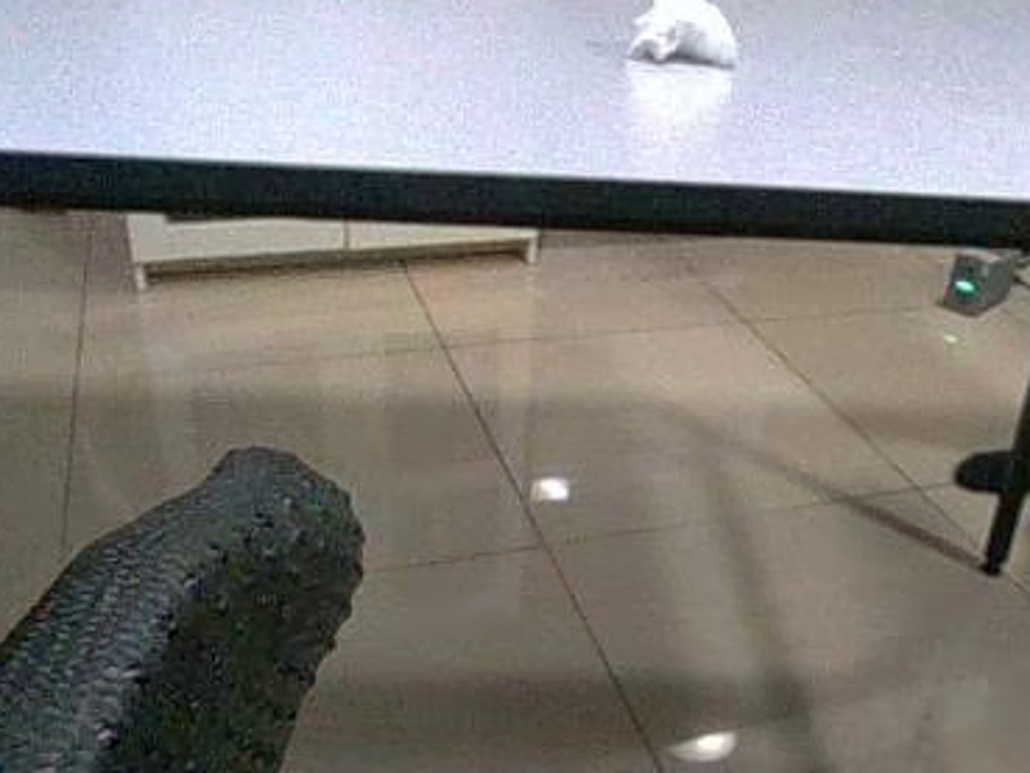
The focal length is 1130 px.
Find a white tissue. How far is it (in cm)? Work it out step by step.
Position in the image: (682, 26)
Edge pixels: (637, 18), (729, 26)
Apparent size = √((729 - 637)² + (26 - 18)²) = 92 px
Physical size ≈ 4.8 cm
Distance from the camera = focal length × physical size / apparent size = 1130 × 4.8 / 92 = 59.0 cm
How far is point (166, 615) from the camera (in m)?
0.073
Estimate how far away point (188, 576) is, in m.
0.077
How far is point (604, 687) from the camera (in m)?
1.027
